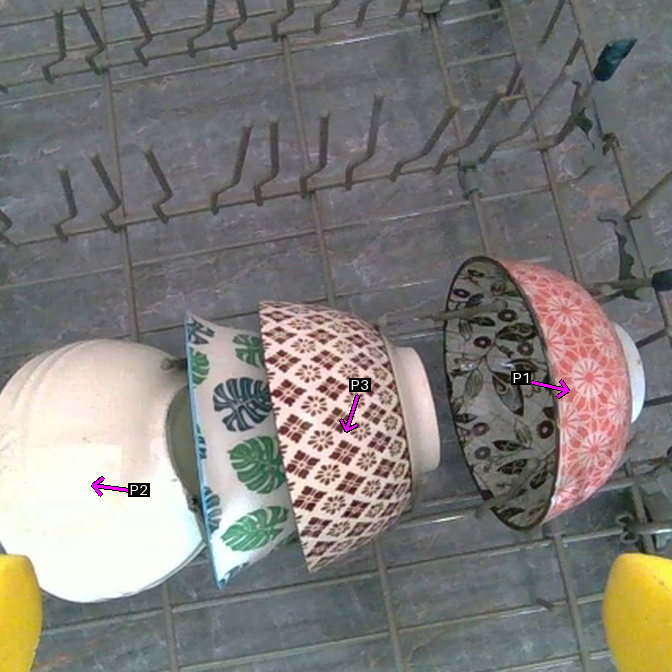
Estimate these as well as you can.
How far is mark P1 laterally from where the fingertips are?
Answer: right: 84 millimeters
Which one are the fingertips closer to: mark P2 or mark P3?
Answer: mark P3
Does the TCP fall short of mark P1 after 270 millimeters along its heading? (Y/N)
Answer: N
